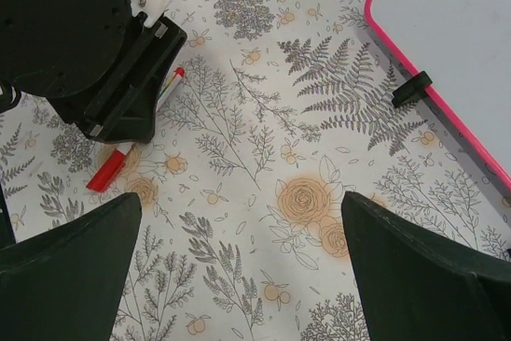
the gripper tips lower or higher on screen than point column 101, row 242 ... higher
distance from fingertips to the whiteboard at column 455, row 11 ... 26.6 cm
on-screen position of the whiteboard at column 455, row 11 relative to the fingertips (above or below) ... above
